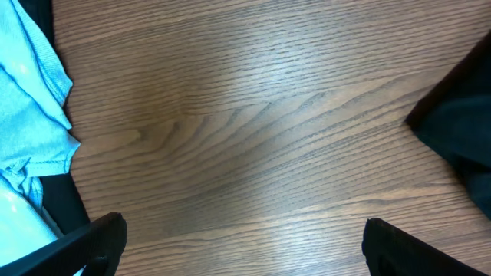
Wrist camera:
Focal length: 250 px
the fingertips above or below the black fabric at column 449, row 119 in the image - Below
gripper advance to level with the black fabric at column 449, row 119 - 16.2 cm
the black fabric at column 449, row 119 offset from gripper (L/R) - 20.5 cm to the right
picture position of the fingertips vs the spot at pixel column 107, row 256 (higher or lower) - Higher
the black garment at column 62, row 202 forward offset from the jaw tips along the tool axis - 12.4 cm
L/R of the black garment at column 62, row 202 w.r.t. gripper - Left
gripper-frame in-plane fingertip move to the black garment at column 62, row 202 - 18.5 cm to the left, then 9.5 cm down
